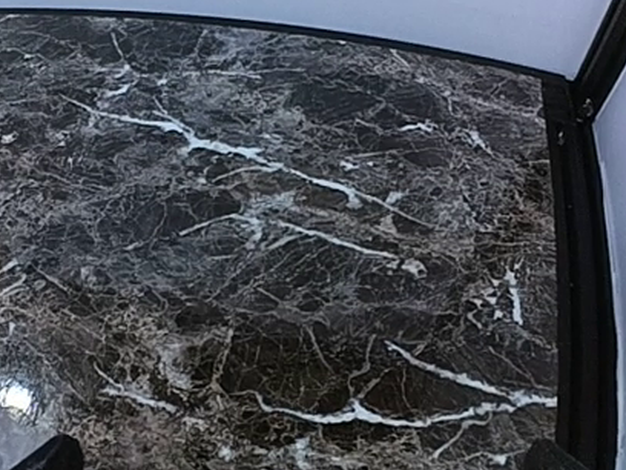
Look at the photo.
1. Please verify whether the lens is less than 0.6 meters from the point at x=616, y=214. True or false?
True
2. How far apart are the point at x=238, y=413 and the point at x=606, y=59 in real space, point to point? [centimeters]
Around 42.7 centimeters
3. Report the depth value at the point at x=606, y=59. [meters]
Around 0.413 meters
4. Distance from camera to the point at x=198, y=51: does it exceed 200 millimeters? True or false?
True
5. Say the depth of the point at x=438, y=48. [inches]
Around 18.8 inches
